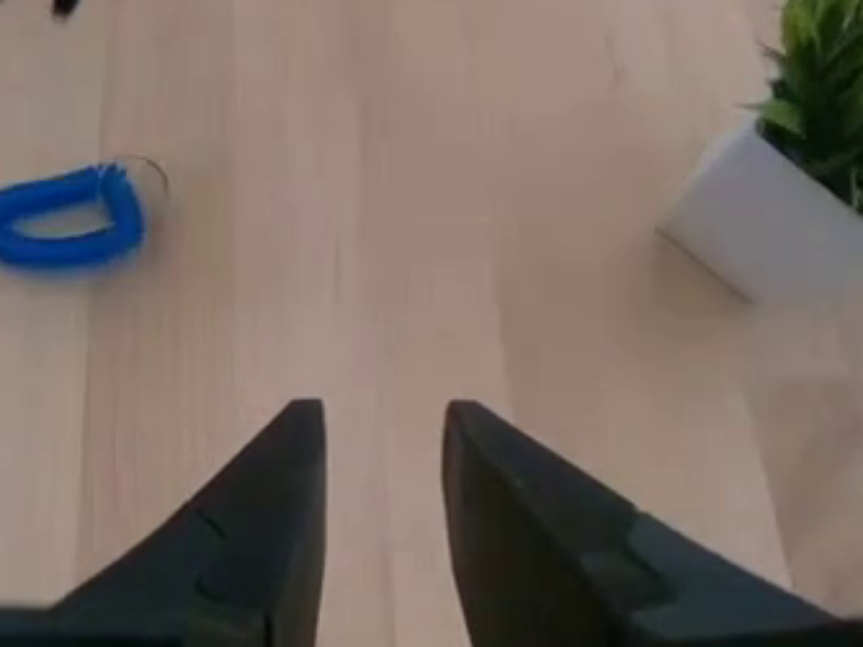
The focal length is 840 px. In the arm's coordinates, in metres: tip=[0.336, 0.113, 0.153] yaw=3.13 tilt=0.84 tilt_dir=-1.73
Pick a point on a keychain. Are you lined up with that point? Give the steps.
Keychain: at (57, 220)
Spot straight below the gripper: (260, 610)
Gap right in the picture ≈ -0.071 m
Gap up in the picture ≈ 0.119 m
Picture right, in the arm's axes = (cos(yaw), sin(yaw)) = (cos(3.13), sin(3.13)) = (-1.000, 0.012)
Picture up, in the arm's axes = (-sin(yaw), cos(yaw)) = (-0.012, -1.000)
Move = gap right · picture right + gap up · picture up = -0.071 · (-1.000, 0.012) + 0.119 · (-0.012, -1.000) = (0.070, -0.120) m
Goal = tip + move = (0.336, 0.113) + (0.070, -0.120) = (0.406, -0.007) m
Length of the move = √(0.070² + (-0.120)²) = 0.139 m
Lined up (within 0.02 m)? 0.139 ≥ 0.02, so no
